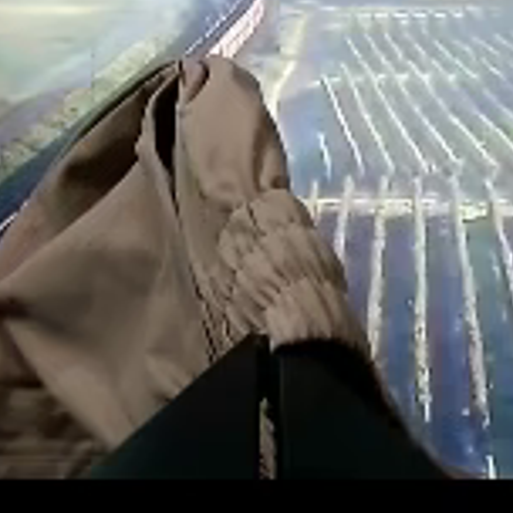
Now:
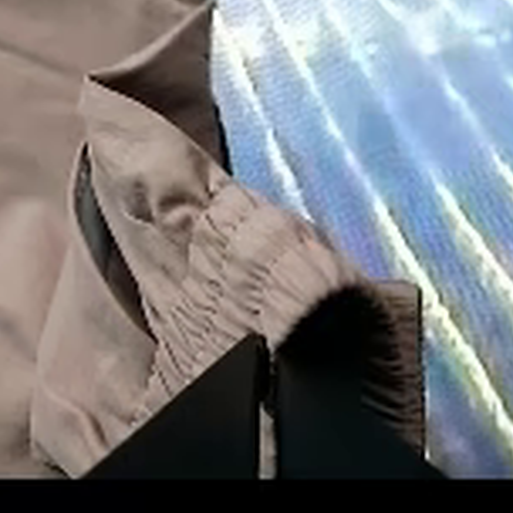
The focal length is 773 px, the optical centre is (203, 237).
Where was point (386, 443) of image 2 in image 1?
on the gripper
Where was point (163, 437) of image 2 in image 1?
on the gripper
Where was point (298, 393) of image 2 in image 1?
on the gripper
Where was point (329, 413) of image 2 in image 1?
on the gripper
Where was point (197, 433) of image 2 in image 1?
on the gripper
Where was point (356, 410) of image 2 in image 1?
on the gripper
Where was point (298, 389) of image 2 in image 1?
on the gripper
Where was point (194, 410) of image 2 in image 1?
on the gripper
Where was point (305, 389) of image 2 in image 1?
on the gripper
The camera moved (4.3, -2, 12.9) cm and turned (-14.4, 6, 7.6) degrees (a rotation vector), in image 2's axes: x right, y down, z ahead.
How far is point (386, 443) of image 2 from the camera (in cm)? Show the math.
Same point in image 1: it moves with the camera, so can't triangulate
Depth by eye ≈ 11.3 cm
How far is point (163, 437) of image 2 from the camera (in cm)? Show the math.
Same point in image 1: it moves with the camera, so can't triangulate
Depth by eye ≈ 11.5 cm
